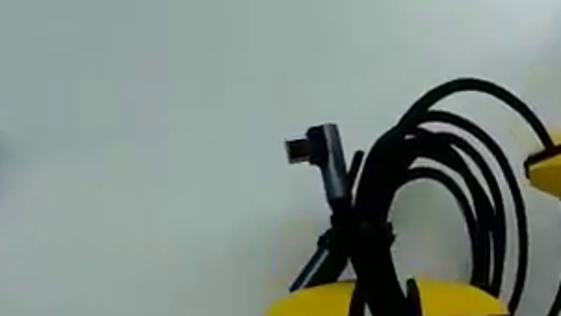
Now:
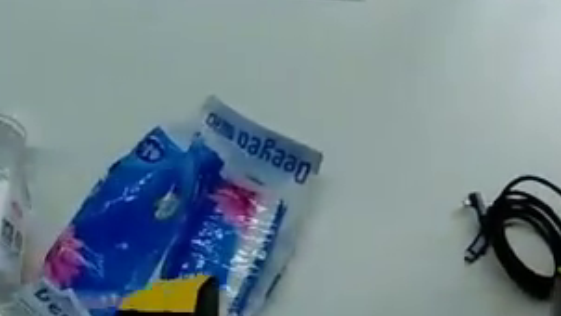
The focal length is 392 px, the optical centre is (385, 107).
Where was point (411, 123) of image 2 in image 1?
[193, 7]
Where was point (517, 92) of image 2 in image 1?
out of view
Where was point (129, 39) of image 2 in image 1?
out of view
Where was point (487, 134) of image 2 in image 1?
[344, 22]
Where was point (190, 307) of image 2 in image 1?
on the gripper
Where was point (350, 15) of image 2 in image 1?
out of view
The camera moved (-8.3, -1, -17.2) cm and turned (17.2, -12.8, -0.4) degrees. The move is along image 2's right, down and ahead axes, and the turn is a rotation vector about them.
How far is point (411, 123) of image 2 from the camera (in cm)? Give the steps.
Match in image 1: (193, 7)
Lens distortion: too large to triangulate
Depth ≈ 38.4 cm
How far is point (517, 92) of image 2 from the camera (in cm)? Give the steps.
Match in image 1: out of view, so can't triangulate
Depth ≈ 52.2 cm
